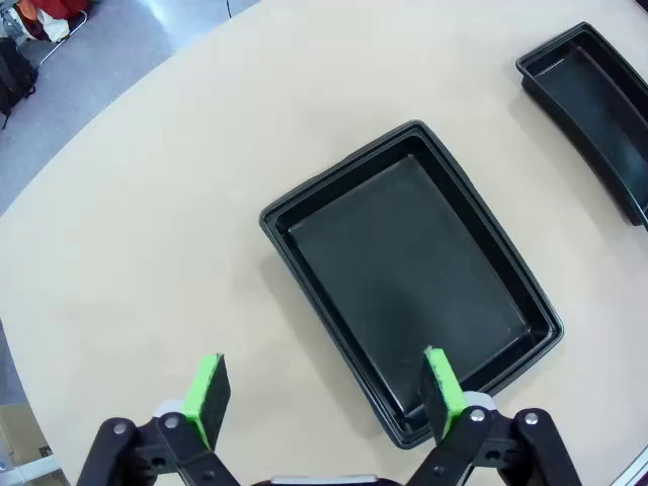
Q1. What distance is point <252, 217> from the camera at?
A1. approx. 28.0 centimetres

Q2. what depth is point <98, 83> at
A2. approx. 143.1 centimetres

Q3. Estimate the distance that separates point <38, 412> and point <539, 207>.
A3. approx. 52.2 centimetres

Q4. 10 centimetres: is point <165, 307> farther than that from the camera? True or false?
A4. true

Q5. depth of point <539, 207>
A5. approx. 25.6 centimetres

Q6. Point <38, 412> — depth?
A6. approx. 27.3 centimetres

